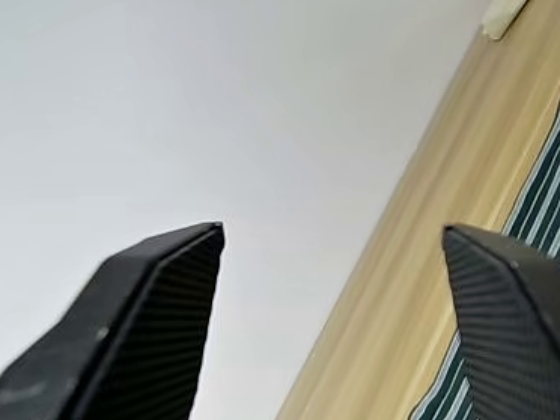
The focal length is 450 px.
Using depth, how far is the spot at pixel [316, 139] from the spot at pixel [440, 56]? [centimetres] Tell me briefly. approx 27 cm
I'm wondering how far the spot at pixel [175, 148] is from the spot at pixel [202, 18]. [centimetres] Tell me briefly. 21 cm or so.
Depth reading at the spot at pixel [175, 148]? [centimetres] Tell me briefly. Approximately 70 cm.
